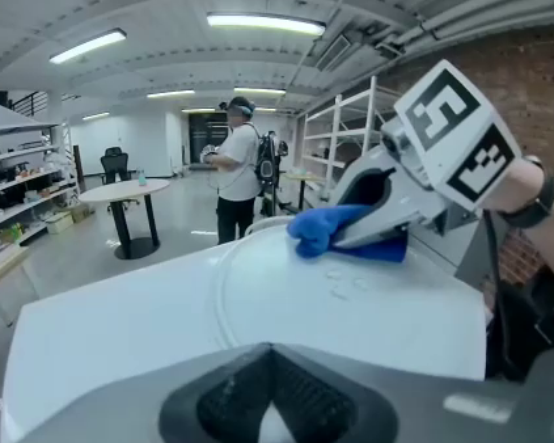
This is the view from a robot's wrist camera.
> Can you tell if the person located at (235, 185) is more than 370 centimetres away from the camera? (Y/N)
N
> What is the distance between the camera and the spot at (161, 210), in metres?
around 3.297 metres
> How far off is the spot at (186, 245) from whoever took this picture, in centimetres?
around 222.0 centimetres
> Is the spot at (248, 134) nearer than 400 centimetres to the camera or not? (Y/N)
Y
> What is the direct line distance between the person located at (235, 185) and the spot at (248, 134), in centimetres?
around 46.2 centimetres
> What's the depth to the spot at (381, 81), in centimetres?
around 244.1 centimetres
